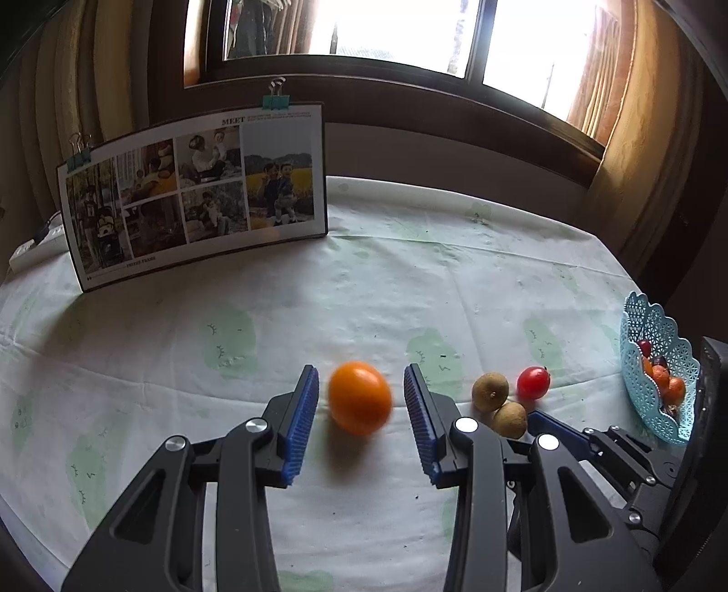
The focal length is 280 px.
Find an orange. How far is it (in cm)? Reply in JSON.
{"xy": [360, 397], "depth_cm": 14.0}
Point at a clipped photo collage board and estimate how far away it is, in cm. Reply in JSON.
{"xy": [180, 192], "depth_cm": 20.6}
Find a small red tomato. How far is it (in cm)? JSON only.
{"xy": [534, 381], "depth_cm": 17.1}
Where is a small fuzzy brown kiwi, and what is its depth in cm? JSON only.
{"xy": [491, 387], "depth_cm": 16.4}
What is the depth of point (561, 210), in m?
0.683
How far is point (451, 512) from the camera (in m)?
0.123
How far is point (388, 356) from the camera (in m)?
0.198
